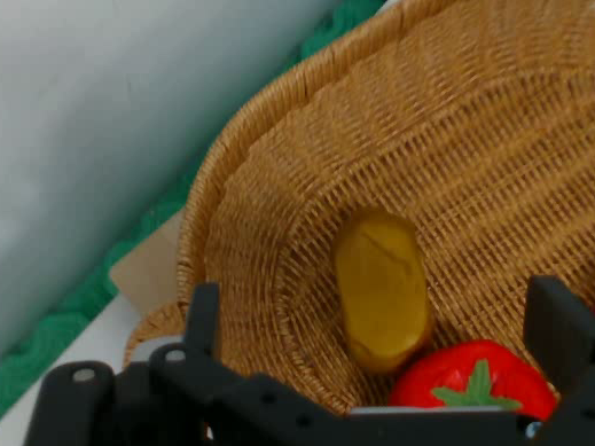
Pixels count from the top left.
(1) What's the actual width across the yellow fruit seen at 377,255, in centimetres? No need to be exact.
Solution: 4 cm
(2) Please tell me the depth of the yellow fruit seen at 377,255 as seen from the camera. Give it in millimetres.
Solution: 373 mm
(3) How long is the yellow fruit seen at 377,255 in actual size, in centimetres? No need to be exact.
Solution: 9 cm
